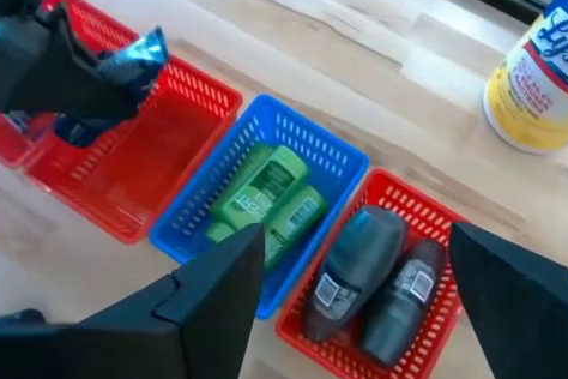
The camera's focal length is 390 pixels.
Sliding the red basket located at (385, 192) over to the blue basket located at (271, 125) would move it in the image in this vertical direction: up.
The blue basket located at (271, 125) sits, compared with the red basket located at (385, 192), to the left in the photo.
